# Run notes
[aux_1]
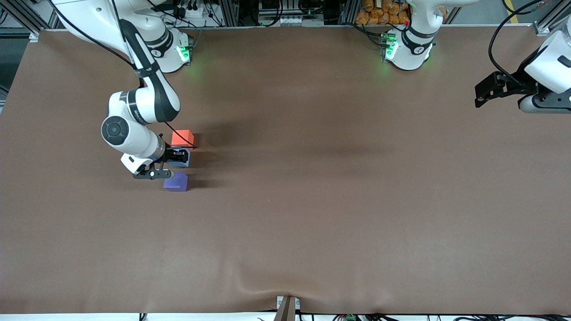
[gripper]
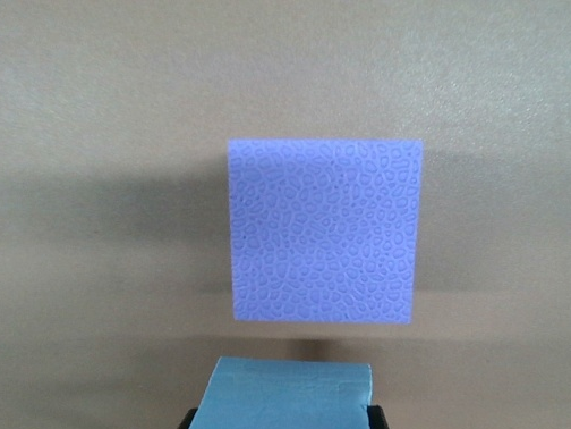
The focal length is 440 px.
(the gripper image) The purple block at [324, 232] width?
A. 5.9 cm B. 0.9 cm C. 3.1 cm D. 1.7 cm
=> A. 5.9 cm
